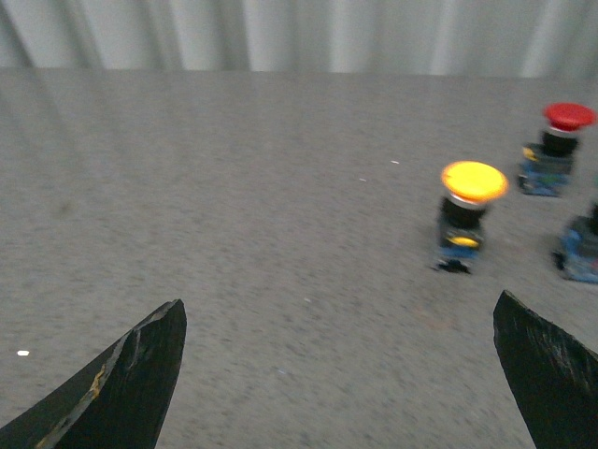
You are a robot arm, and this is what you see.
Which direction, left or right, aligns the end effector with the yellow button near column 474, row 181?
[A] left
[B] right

B

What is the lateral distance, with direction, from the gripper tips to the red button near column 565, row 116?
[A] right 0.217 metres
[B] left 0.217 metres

A

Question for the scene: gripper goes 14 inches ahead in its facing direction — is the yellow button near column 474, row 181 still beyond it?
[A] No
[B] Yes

A

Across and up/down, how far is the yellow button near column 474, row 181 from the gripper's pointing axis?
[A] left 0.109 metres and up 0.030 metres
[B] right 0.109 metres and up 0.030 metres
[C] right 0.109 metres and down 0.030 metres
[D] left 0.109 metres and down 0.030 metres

C

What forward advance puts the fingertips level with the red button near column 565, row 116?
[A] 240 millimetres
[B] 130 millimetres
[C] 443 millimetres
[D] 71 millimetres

A

